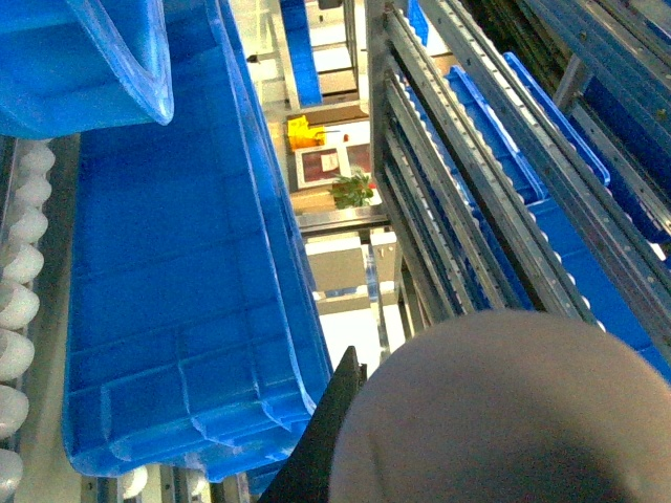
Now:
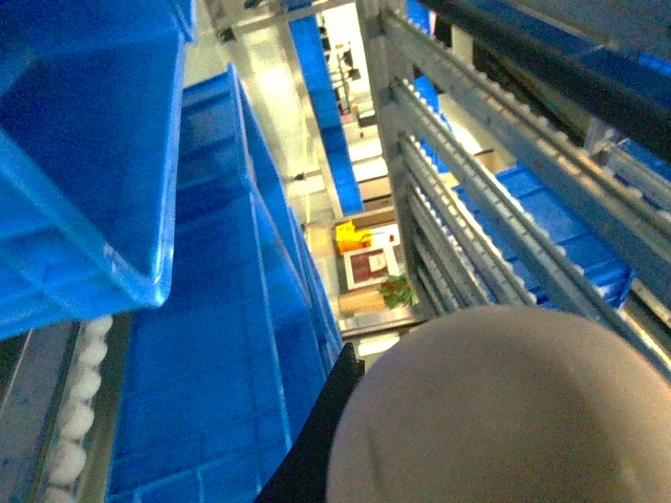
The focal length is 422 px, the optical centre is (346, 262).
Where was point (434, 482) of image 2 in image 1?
on the gripper
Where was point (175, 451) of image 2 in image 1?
[148, 343]
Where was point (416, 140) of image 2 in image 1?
[405, 16]
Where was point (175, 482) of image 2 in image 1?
[151, 378]
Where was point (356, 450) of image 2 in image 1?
on the gripper
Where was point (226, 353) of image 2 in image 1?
[205, 233]
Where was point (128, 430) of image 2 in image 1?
[85, 318]
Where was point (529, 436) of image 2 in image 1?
on the gripper
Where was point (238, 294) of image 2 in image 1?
[215, 165]
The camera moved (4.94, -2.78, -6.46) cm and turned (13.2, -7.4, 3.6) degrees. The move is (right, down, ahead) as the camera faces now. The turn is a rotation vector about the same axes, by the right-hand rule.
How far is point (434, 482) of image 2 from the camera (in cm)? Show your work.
In image 1: it moves with the camera, so can't triangulate
Estimated depth ≈ 6.9 cm
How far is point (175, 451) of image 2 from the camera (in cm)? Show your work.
In image 1: (148, 343)
Lens distortion: small
With the camera's turn undone = (148, 343) rotated by (-13.2, 7.4, -3.6) degrees = (208, 455)
Parallax in x = 208 - 175 = 33 px
Pixels from centre = 208 - 346 = -138 px
Depth = (focal length × move right - pixels from centre × move ahead) / parallax = (422 × 4.94 - (-138) × (-6.46)) / 33 = (2084.68 - 891.48) / 33 = 1193.2 / 33 = 36.2 cm
